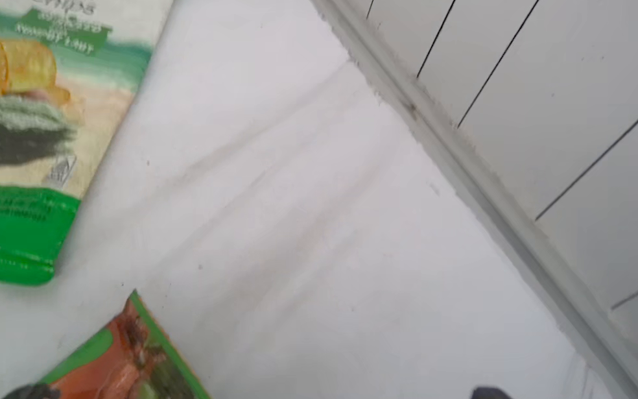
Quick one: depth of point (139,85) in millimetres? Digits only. 219
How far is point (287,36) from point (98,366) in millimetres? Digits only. 219
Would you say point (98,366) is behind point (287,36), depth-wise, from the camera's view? No
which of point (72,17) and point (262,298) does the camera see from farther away point (72,17)
